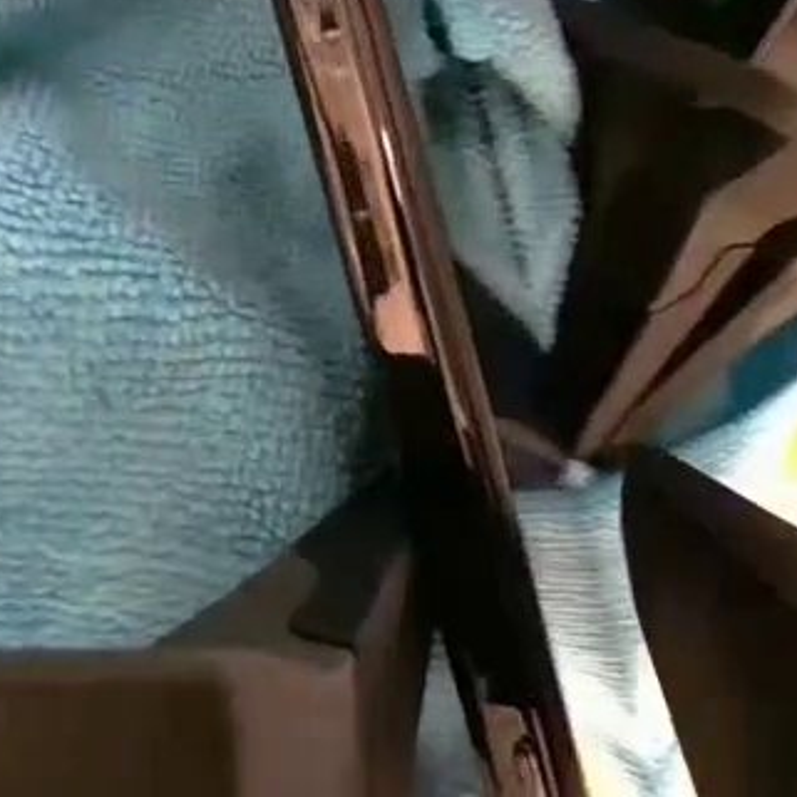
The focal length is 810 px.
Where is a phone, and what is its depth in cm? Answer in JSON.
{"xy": [361, 117], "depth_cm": 8.3}
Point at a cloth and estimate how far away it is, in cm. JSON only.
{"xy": [28, 420], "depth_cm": 10.2}
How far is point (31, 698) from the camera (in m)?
0.03
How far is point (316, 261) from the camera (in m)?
0.12
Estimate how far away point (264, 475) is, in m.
0.12
